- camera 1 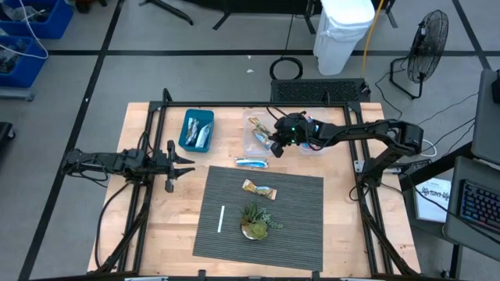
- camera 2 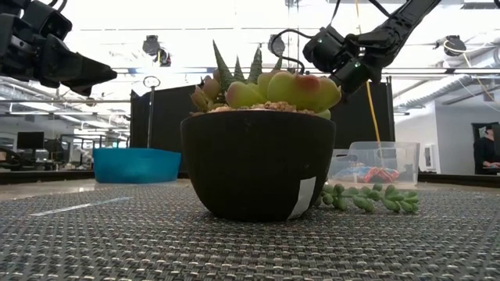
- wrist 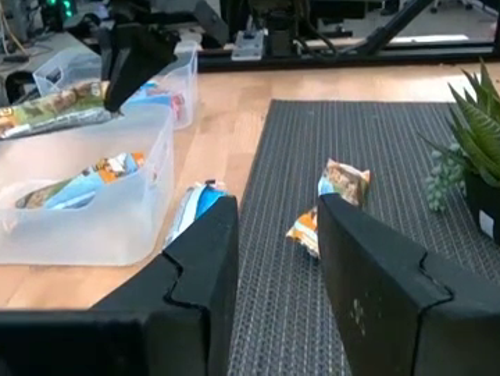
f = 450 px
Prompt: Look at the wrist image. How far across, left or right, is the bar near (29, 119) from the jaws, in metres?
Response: Left by 0.174 m

